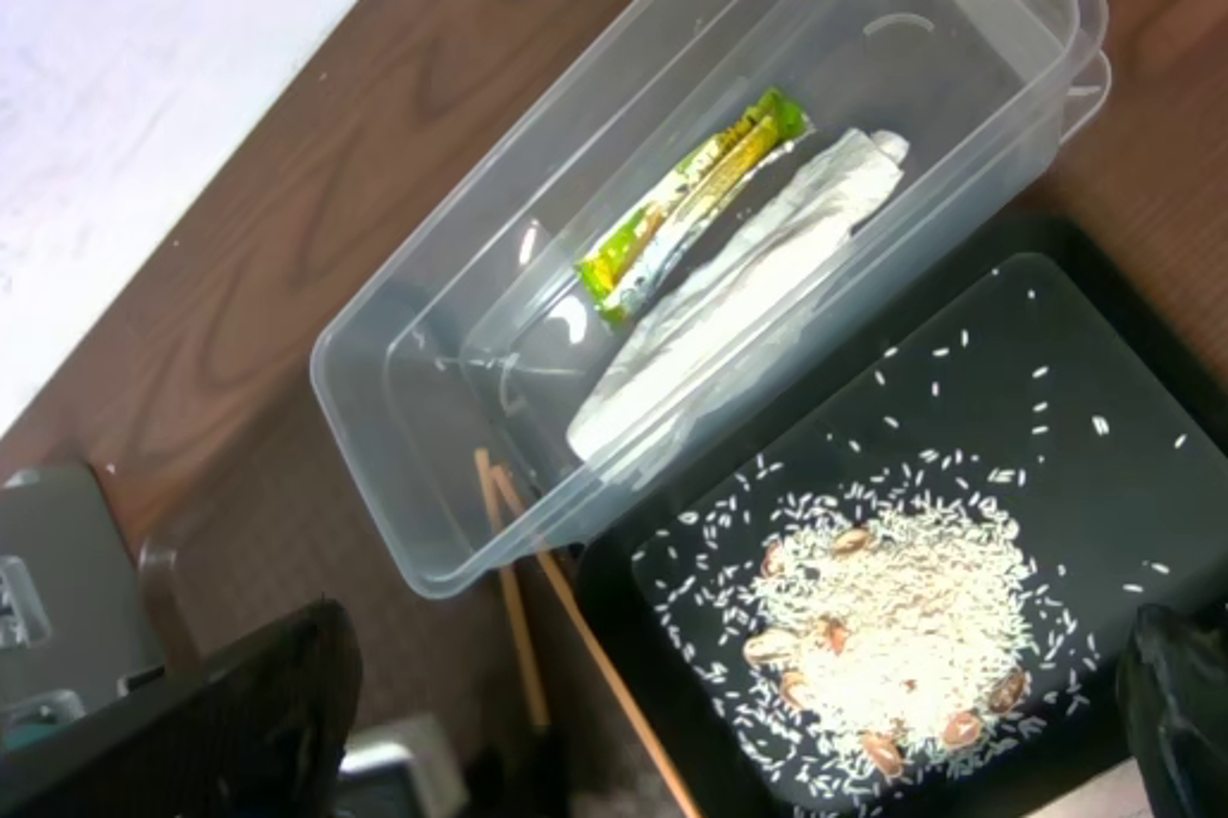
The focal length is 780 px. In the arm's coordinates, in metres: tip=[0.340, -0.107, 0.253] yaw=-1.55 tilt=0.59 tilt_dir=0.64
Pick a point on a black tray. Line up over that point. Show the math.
Black tray: at (1126, 499)
Spot straight below the gripper: (948, 490)
Gap right in the image ≈ 0.070 m
Gap up in the image ≈ 0.000 m
Image right, in the arm's axes = (cos(yaw), sin(yaw)) = (cos(-1.55), sin(-1.55)) = (0.021, -1.000)
Image up, in the arm's axes = (-sin(yaw), cos(yaw)) = (1.000, 0.021)
Move = gap right · image right + gap up · image up = 0.070 · (0.021, -1.000) + 0.000 · (1.000, 0.021) = (0.001, -0.070) m
New position = tip + move = (0.340, -0.107) + (0.001, -0.070) = (0.341, -0.177) m
Distance to move = √(0.001² + (-0.070)²) = 0.070 m
Lined up before the move (within 0.02 m)? 0.070 ≥ 0.02, so no
